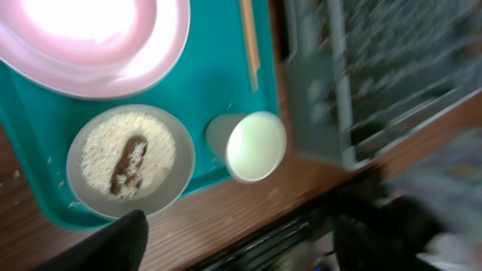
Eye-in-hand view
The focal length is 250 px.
How far are the gripper fingertips from the teal plastic tray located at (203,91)? Use a full sentence.
The gap from the gripper tips to the teal plastic tray is around 24.5 cm.
How far apart are the fingertips and the small white cup? Use a full sentence.
The small white cup is located 18.1 cm from the end effector's fingertips.
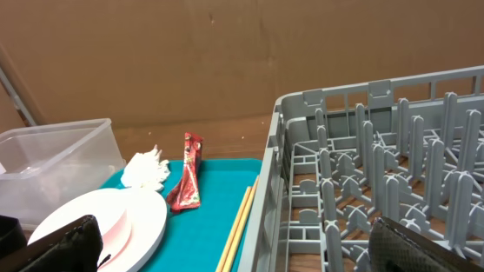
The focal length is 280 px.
How far are the gripper fingertips from the red wrapper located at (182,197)? Use a full sentence.
The gap from the gripper tips to the red wrapper is around 32.7 cm.
How far apart are the fingertips and the white tissue? Use a full sentence.
The white tissue is located 41.6 cm from the end effector's fingertips.
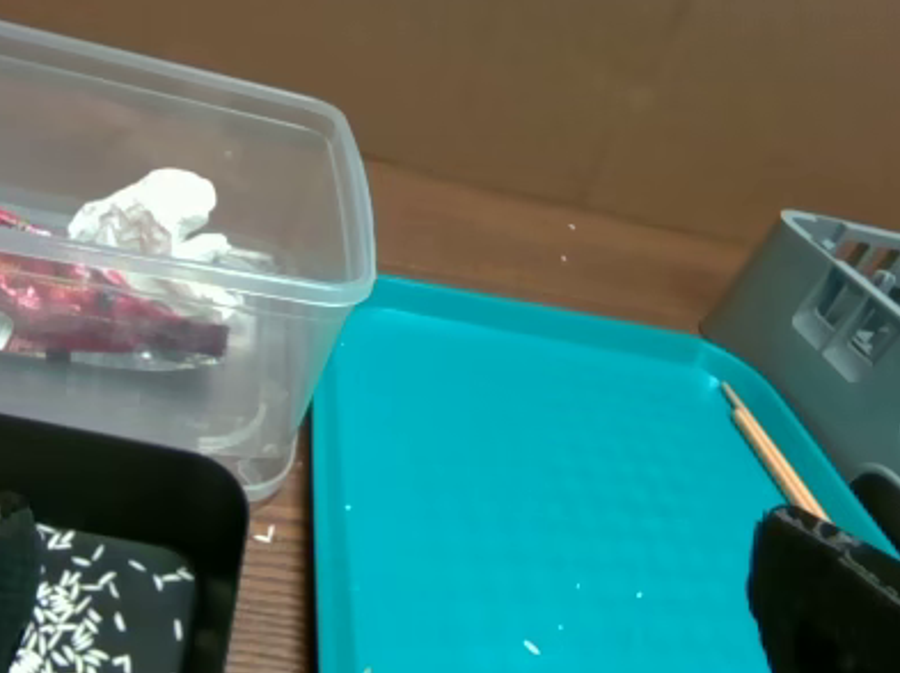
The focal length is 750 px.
How far are the gripper fingertips from the teal plastic tray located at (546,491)? Use a full sentence.
The gap from the gripper tips to the teal plastic tray is around 27.9 cm.
